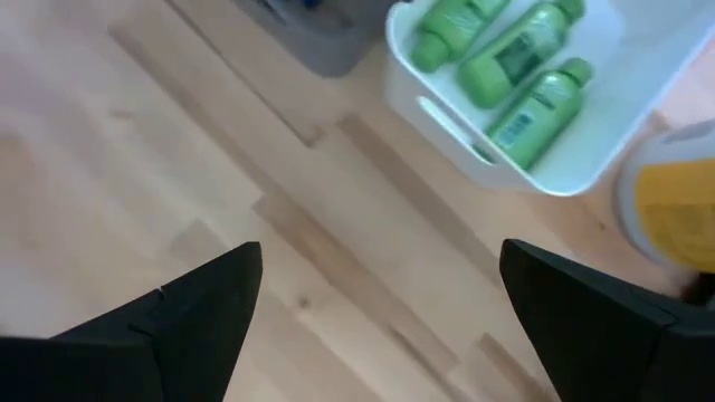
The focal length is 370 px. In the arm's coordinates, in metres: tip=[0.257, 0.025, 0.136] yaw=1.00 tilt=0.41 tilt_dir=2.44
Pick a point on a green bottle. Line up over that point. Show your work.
Green bottle: pixel (532, 40)
Going straight down, the gripper lands at: (359, 234)
Gap right in the picture: about 0.114 m
Gap up in the picture: about 0.131 m
Picture right, in the arm's axes = (cos(yaw), sin(yaw)) = (cos(1.00), sin(1.00)) = (0.540, 0.841)
Picture up, in the arm's axes = (-sin(yaw), cos(yaw)) = (-0.841, 0.540)
Move = gap right * picture right + gap up * picture up = 0.114 * (0.540, 0.841) + 0.131 * (-0.841, 0.540) = (-0.049, 0.167) m
Target = tip + move = (0.257, 0.025) + (-0.049, 0.167) = (0.208, 0.192) m
Distance to move = sqrt((-0.049)^2 + 0.167^2) = 0.174 m
Lined up before the move (within 0.02 m)? 0.174 >= 0.02, so no
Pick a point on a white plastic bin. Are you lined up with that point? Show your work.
White plastic bin: pixel (641, 38)
Going straight down, the gripper lands at: (359, 234)
Gap right in the picture: about 0.207 m
Gap up in the picture: about 0.145 m
Picture right, in the arm's axes = (cos(yaw), sin(yaw)) = (cos(1.00), sin(1.00)) = (0.540, 0.841)
Picture up, in the arm's axes = (-sin(yaw), cos(yaw)) = (-0.841, 0.540)
Move = gap right * picture right + gap up * picture up = 0.207 * (0.540, 0.841) + 0.145 * (-0.841, 0.540) = (-0.010, 0.252) m
Target = tip + move = (0.257, 0.025) + (-0.010, 0.252) = (0.247, 0.277) m
Distance to move = sqrt((-0.010)^2 + 0.252^2) = 0.252 m
Lined up (within 0.02 m)? 0.252 >= 0.02, so no
